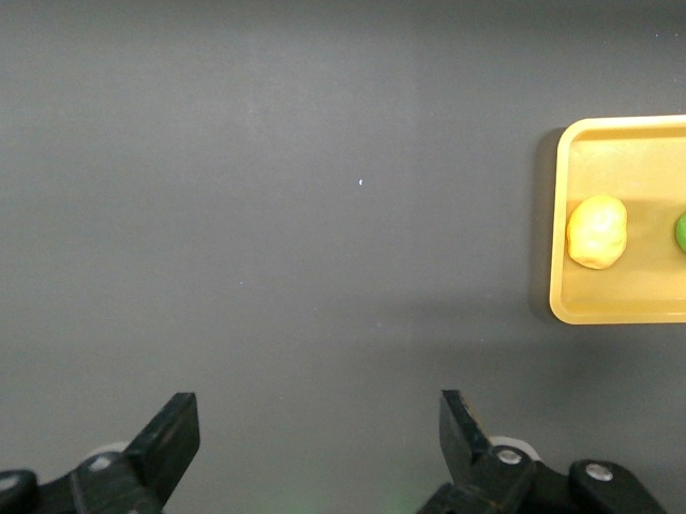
From this vantage point, how far off is the tray @ [623, 312] in centimeters? Digits only.
Answer: 55
How far is the tray @ [623, 312] away from the point at [69, 442] in centimeters? Digits only.
Answer: 84
Which one is deeper in the image, the point at [20, 391] or the point at [360, 141]?
Answer: point at [20, 391]
Estimate the real-world distance between the point at [373, 246] and the point at [585, 107]. Report lengths in centimeters. Digits only.
Answer: 33
What's the camera depth reading for the point at [658, 314] in centimeters? Digits only.
Answer: 54
